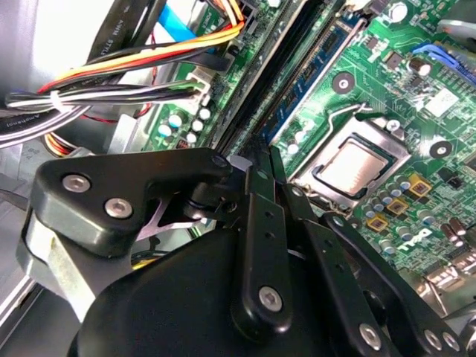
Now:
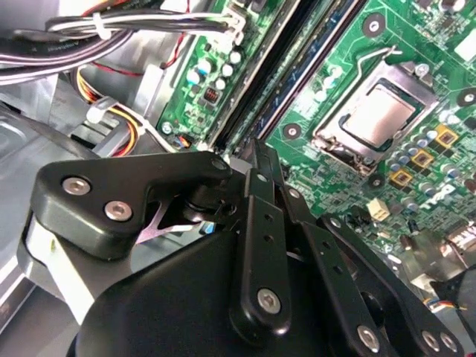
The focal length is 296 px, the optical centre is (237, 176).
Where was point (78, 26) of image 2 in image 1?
[35, 104]
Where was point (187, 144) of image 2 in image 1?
hidden
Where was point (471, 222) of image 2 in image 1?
[449, 263]
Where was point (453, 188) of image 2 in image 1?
[430, 232]
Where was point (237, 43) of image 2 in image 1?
[204, 104]
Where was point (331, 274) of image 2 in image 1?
on the gripper
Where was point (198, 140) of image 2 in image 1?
hidden
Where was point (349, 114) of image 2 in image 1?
[323, 165]
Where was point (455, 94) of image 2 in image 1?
[428, 147]
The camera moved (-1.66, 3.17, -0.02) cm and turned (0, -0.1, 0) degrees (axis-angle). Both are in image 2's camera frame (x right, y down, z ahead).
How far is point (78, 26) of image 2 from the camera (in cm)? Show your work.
Same point in image 1: (35, 104)
Lens distortion: small
Without the rotation = (35, 104) rotated by (0, 0.1, 0) degrees = (36, 104)
Disparity in y = 104 - 26 = 78 px
Pixels from centre = 104 - 176 = -72 px
Depth = (focal length × move down - pixels from centre × move ahead) / disparity = (296 × 3.17 - (-72) × (-0.02)) / 78 = (938.32 - 1.44) / 78 = 936.88 / 78 = 12.0 cm
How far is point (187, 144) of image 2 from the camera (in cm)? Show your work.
Same point in image 1: hidden, so can't triangulate
Estimated depth ≈ 20.2 cm
